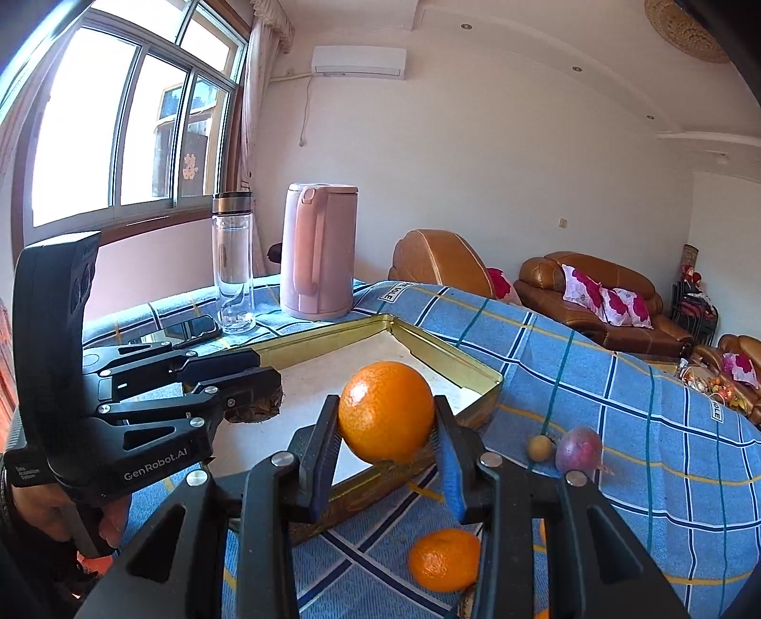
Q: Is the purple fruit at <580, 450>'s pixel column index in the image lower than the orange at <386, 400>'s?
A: No
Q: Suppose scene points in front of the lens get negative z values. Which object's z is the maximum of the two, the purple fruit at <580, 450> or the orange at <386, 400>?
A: The orange
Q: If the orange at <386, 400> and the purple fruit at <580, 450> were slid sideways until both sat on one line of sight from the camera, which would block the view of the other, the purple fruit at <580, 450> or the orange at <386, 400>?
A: The orange
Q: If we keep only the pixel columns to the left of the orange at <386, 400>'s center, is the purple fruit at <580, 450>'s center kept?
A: No
